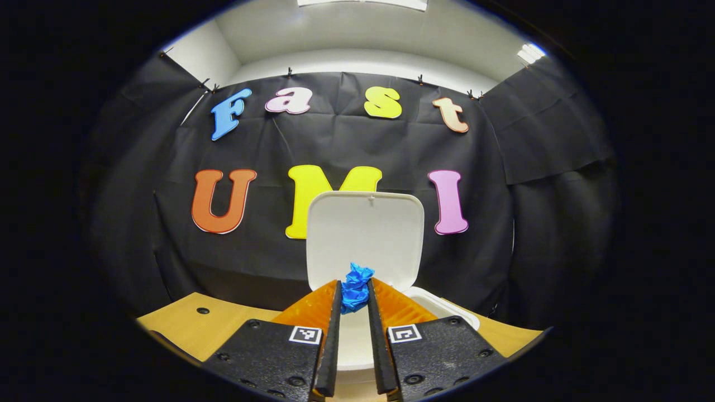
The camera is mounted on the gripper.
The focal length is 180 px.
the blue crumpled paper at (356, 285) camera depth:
5.3 in
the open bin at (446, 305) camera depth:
7.1 in
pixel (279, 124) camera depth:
23.8 in
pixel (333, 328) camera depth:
2.8 in
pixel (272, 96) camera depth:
24.1 in
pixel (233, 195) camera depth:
20.9 in
